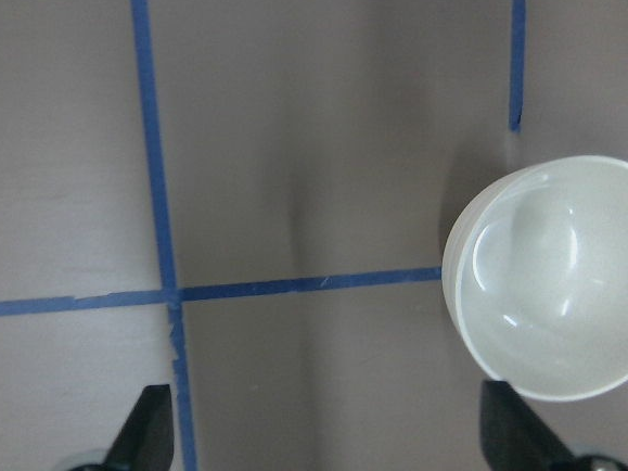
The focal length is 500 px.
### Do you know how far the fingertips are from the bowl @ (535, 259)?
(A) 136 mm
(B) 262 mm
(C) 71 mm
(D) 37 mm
B

